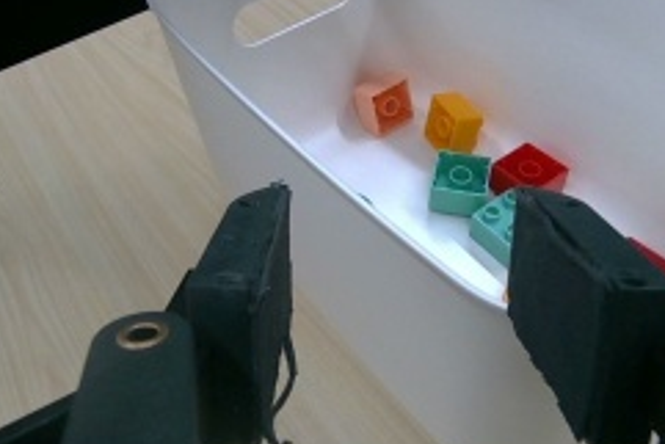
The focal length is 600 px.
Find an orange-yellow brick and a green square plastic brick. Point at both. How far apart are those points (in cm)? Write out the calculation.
Orange-yellow brick: at (453, 117), depth ≈ 36.7 cm
Green square plastic brick: at (459, 197), depth ≈ 34.0 cm
Difference across the image ≈ 4.9 cm
Depth difference = 36.7 - 34.0 = 2.7 cm
Straight-line distance = √(difference across the image² + depth difference²) = √(4.9² + 2.7²) = 5.6 cm
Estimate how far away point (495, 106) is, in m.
0.368
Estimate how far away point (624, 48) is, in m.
0.284
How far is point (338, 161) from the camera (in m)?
0.391
